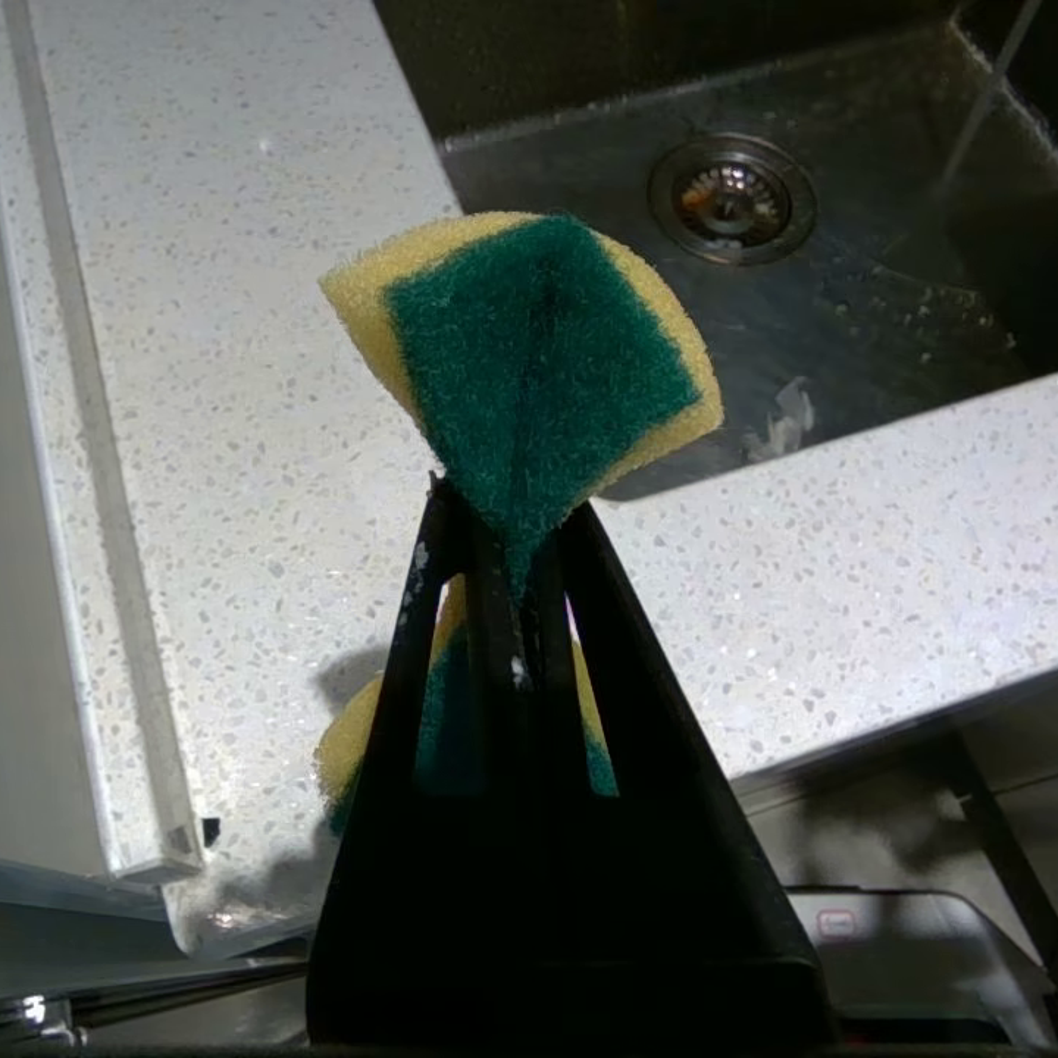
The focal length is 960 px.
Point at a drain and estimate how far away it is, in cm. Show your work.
Location: (732, 193)
Edge pixels: (650, 199), (813, 199)
Size in pixels = 813 − 650 = 163 px
Actual size ≈ 11.1 cm
Depth = focal length × actual size / size in pixels = 960 × 11.1 / 163 = 65.4 cm
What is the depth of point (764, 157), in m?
0.67
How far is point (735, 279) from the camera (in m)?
0.62
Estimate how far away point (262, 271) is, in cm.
34.3
